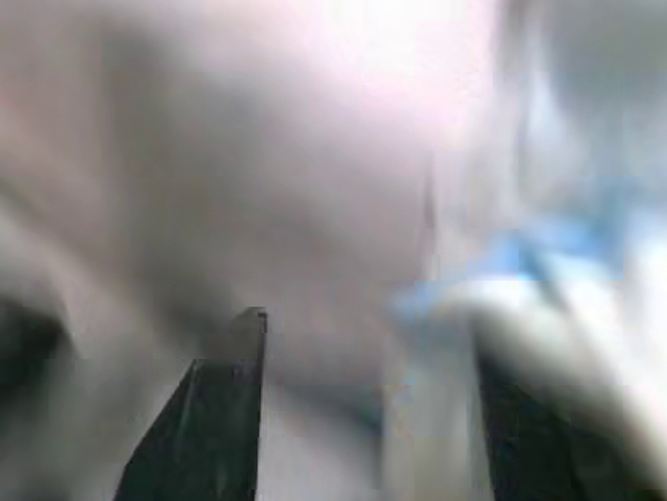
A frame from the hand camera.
* **the surface at column 540, row 374 distance to camera:** 2.9 inches
* **real distance the surface at column 499, row 410 to the surface at column 563, row 498:** 0.5 inches
* **the surface at column 563, row 498 distance from lens:** 2.8 inches
* **the surface at column 238, row 444 ↔ the surface at column 540, row 374 distance:** 1.3 inches
* **the surface at column 170, row 421 depth from viewpoint:** 3.0 inches
* **the surface at column 499, row 410 camera distance:** 3.2 inches
